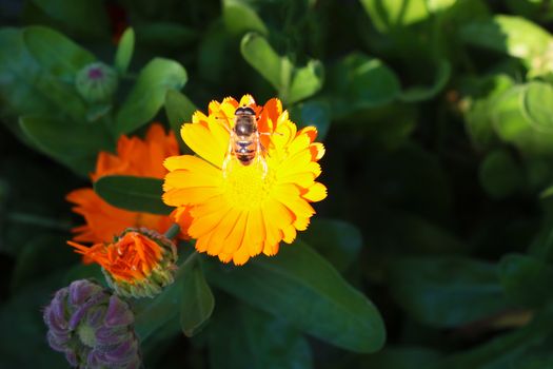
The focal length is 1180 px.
Estimate how far from the lens the flower bud at (135, 261) is.

26.9 cm

Estimate the distance from the camera to the green leaf at (307, 296).

31.8 cm

Measure the straight-line distance from the flower center at (248, 185) to the bee at (244, 141).

2.1 cm

Does the bee at (244, 141) lie farther from the camera than the spot at pixel (5, 160)? Write 1 for yes and 0 for no.

0

camera to the flower center at (248, 185) distance pls

29.8 cm

Is the separation between the spot at pixel (431, 112) and the camera under 30 cm? Write 1 for yes and 0 for no.

0

Depth to the spot at pixel (221, 63), please.

36.4 cm

Tell me the distance from the viewpoint to the spot at pixel (48, 37).

33.8 cm

